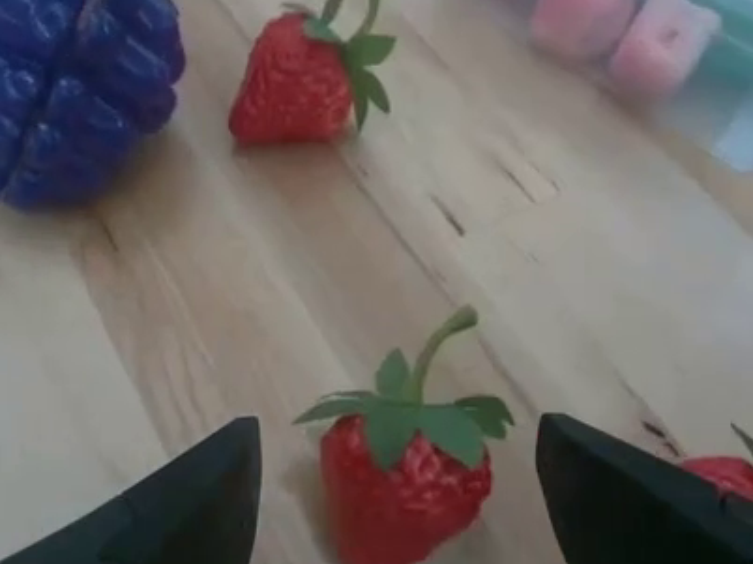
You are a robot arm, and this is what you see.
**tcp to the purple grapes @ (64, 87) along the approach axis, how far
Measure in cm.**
4.4 centimetres

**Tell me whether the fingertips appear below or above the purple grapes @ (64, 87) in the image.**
below

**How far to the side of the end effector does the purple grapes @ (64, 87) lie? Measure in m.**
left by 0.070 metres

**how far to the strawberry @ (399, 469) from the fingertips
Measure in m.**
0.007 metres

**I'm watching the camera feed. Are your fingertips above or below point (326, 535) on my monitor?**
above

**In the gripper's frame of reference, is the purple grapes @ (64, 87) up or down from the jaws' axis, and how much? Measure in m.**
up by 0.060 metres

